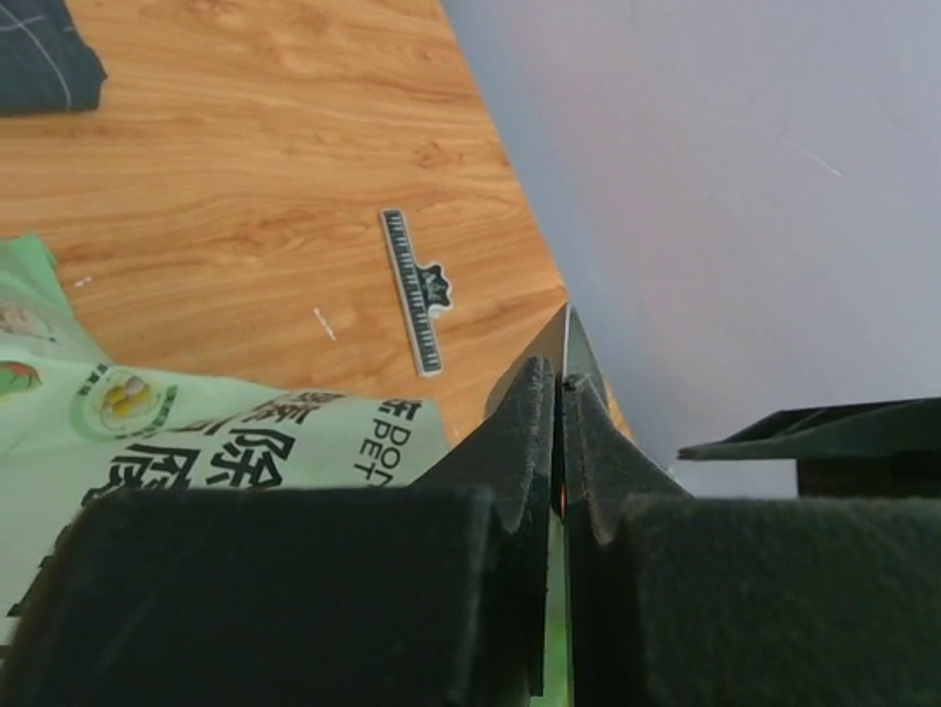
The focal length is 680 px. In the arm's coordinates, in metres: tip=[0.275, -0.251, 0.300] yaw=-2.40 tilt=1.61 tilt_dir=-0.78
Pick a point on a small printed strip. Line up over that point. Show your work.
Small printed strip: pixel (414, 290)
Where the gripper would land: (3, 627)
Offset right in the image: about 0.147 m
Offset up in the image: about 0.304 m
Image right, in the arm's axes = (cos(yaw), sin(yaw)) = (cos(-2.40), sin(-2.40)) = (-0.737, -0.675)
Image up, in the arm's axes = (-sin(yaw), cos(yaw)) = (0.675, -0.737)
Move = offset right * image right + offset up * image up = 0.147 * (-0.737, -0.675) + 0.304 * (0.675, -0.737) = (0.097, -0.323) m
Target = tip + move = (0.275, -0.251) + (0.097, -0.323) = (0.372, -0.574) m
Distance to move = sqrt(0.097^2 + (-0.323)^2) = 0.337 m
Lined up before moving (within 0.02 m)? 0.337 >= 0.02, so no
